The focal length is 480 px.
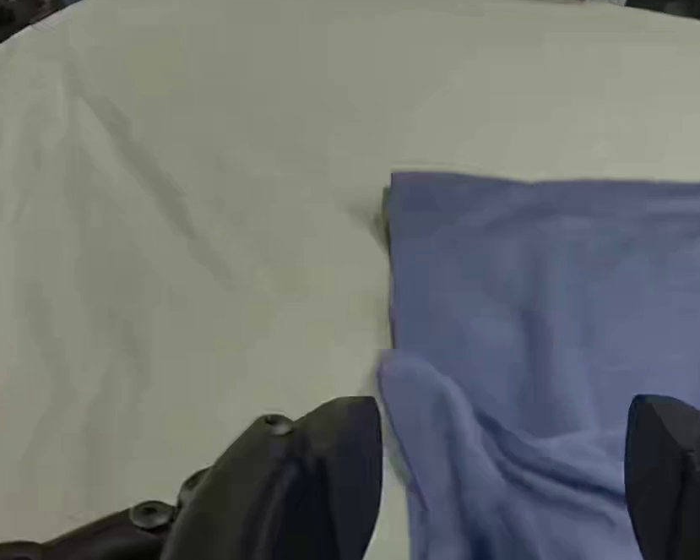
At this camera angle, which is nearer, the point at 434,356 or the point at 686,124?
the point at 434,356

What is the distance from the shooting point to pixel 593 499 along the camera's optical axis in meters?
0.169

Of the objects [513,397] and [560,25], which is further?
[560,25]

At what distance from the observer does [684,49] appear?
21.01 inches

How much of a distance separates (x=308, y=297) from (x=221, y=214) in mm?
96

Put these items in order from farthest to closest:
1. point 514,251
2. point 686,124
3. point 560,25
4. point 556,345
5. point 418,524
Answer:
point 560,25, point 686,124, point 514,251, point 556,345, point 418,524

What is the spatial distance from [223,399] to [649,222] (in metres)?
0.272

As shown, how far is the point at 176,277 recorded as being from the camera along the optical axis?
0.280 metres

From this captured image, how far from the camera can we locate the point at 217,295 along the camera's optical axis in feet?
0.883

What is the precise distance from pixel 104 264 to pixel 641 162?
0.400 meters

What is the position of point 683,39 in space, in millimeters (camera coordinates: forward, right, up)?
(566, 520, 381)

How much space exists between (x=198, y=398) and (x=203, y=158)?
7.98 inches

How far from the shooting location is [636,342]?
214 mm

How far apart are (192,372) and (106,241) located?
127mm

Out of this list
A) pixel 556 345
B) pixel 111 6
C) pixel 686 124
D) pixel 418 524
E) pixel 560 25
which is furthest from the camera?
pixel 111 6

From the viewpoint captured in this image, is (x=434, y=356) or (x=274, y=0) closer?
(x=434, y=356)

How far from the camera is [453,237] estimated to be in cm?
27.8

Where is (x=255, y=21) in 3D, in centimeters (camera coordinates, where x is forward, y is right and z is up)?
(60.9, -15.1, 34.7)

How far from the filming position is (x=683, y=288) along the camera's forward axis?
229mm

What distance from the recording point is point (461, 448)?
19.7 cm

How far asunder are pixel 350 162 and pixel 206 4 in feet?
1.815

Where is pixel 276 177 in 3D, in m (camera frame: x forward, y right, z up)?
(0.339, -0.054, 0.070)

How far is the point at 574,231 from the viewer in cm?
27.0
